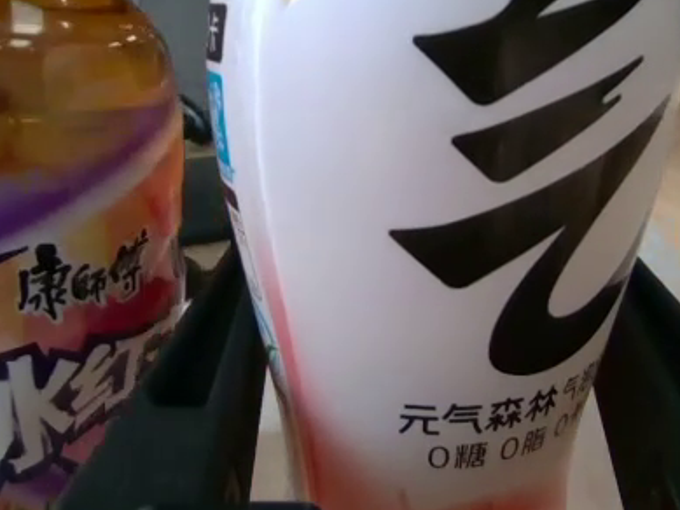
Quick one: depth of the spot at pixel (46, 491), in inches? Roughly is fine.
4
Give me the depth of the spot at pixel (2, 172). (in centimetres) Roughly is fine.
8
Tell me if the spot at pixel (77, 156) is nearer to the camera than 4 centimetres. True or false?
false
